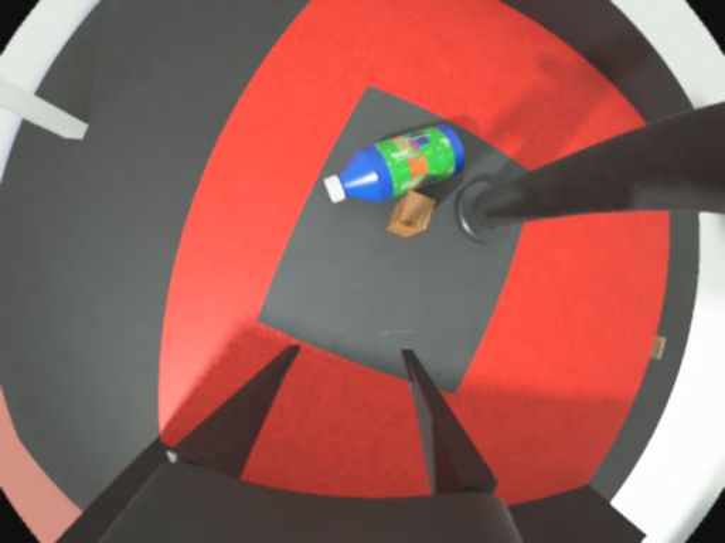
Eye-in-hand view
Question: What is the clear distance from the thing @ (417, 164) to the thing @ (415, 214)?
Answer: 9 mm

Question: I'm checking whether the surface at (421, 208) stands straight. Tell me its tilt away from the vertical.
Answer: 90 deg

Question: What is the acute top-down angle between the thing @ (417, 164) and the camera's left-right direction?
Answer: 23 deg

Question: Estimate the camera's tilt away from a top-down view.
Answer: 4 deg

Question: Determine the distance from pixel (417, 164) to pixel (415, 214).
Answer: 65 mm

